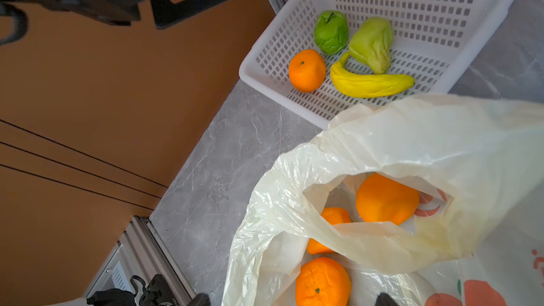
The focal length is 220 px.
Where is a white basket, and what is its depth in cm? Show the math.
Pixel: (445, 22)
Edges: (244, 58), (473, 58)
Size in pixels = 473 − 244 = 229 px
Actual size ≈ 36.9 cm
Depth = focal length × actual size / size in pixels = 220 × 36.9 / 229 = 35.4 cm
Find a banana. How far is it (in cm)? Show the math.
Pixel: (358, 86)
Edges: (330, 67), (398, 93)
Size in pixels = √((398 − 330)² + (93 − 67)²) = 73 px
Actual size ≈ 13.3 cm
Depth = focal length × actual size / size in pixels = 220 × 13.3 / 73 = 40.1 cm
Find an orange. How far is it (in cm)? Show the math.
Pixel: (323, 283)
Edges: (296, 280), (348, 298)
Size in pixels = √((348 − 296)² + (298 − 280)²) = 55 px
Actual size ≈ 6.8 cm
Depth = focal length × actual size / size in pixels = 220 × 6.8 / 55 = 27.2 cm
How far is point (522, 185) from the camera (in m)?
0.087
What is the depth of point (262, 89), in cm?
38.2
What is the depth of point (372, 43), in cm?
37.5
